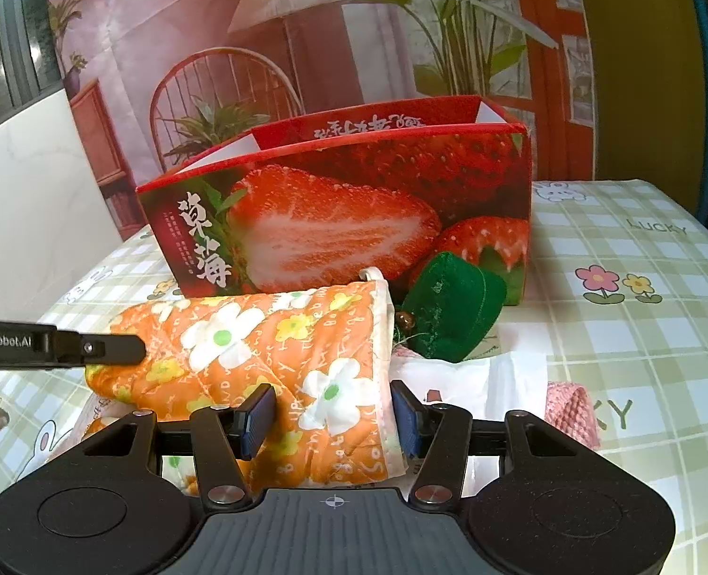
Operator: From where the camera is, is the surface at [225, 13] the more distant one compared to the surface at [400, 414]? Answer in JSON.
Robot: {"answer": true}
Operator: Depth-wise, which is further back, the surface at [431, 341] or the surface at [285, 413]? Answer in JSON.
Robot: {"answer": "surface at [431, 341]"}
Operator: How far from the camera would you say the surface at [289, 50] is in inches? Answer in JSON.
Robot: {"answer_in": 20.2}
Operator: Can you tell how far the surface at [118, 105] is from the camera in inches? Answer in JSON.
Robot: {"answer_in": 26.2}
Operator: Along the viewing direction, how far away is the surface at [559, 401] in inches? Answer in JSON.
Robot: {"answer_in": 5.9}
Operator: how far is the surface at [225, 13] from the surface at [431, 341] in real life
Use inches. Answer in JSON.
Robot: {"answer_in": 26.9}
